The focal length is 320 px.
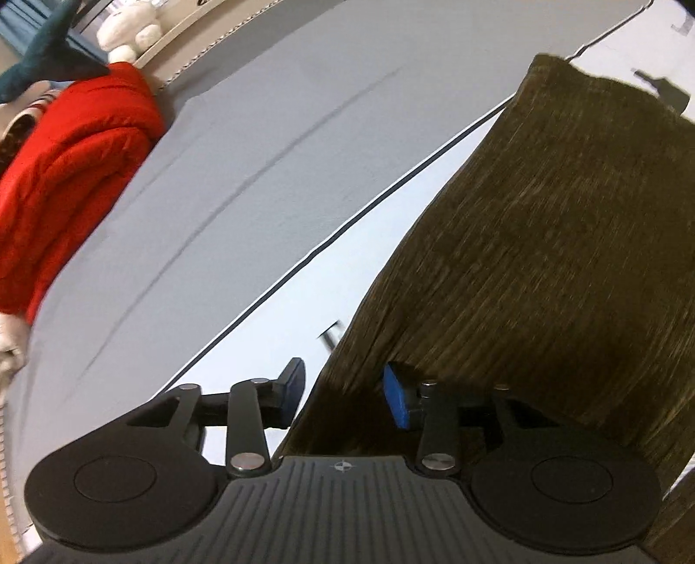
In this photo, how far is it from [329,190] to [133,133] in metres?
0.45

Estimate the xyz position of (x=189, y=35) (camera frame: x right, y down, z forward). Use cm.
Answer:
(-47.6, -79.1, 67.5)

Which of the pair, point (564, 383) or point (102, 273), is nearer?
point (564, 383)

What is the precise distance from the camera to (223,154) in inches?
13.80

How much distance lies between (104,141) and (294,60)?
0.34m

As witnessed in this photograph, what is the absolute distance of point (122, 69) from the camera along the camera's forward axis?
53.6 centimetres

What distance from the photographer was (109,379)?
291 mm

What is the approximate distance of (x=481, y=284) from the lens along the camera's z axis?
140mm

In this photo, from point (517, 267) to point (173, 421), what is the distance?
14.7cm

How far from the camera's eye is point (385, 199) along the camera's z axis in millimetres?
220

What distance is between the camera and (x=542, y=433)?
0.200ft

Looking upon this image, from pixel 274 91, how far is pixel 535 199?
0.37 metres

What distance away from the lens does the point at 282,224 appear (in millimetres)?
254

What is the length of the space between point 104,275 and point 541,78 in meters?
0.56

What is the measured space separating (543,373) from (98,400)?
0.42 meters

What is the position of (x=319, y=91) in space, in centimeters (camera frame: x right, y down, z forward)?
(-2.9, -23.0, 32.0)

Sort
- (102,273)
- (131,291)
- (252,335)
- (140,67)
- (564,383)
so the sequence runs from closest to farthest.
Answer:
(564,383), (252,335), (131,291), (102,273), (140,67)

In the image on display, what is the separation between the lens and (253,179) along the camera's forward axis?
0.973 ft

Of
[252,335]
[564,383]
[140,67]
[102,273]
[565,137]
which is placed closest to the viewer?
[564,383]

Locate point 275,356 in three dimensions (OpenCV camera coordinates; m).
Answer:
(-0.046, 0.041, 0.209)

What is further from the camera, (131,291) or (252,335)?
(131,291)

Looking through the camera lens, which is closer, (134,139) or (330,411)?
(330,411)

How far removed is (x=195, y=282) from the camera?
27.5cm
